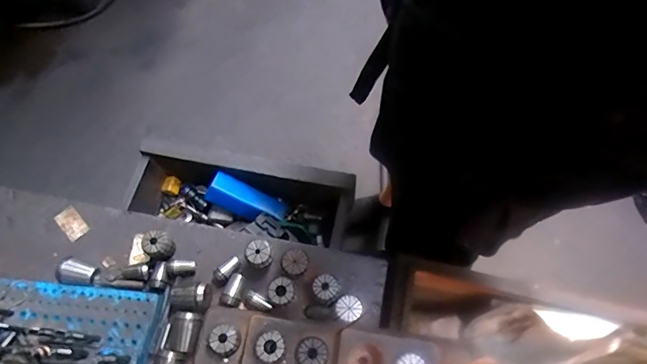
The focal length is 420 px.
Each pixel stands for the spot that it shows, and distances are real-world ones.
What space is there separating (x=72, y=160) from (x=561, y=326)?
151.0cm

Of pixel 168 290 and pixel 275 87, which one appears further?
pixel 275 87

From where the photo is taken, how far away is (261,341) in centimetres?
41.9

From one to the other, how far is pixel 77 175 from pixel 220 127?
1.696 feet

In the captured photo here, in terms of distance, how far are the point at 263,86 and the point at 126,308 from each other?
131.6 cm

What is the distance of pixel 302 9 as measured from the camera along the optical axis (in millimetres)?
1794

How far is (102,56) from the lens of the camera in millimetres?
1478

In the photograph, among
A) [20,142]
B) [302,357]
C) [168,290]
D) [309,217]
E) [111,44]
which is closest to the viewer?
[302,357]

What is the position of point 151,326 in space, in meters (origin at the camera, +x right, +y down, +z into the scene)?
(-0.189, 0.159, 0.464)

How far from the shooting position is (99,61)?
148.1 cm

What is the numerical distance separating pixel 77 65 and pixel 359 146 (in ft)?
3.320

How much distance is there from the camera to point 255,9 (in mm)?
1731

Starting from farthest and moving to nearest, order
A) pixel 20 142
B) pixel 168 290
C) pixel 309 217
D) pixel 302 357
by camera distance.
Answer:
pixel 20 142 → pixel 309 217 → pixel 168 290 → pixel 302 357

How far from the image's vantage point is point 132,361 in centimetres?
43.7

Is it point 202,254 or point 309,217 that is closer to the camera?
point 202,254

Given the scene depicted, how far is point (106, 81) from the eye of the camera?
146.3 centimetres

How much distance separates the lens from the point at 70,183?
4.672 feet

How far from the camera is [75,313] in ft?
1.515

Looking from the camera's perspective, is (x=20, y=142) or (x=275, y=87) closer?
(x=20, y=142)

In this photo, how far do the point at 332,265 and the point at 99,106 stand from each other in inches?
51.10

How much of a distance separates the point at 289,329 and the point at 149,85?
1.309m

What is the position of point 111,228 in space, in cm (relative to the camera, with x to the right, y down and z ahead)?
(-26.5, 5.8, 53.1)

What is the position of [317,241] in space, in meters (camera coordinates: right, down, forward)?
(-0.009, 0.089, 0.638)
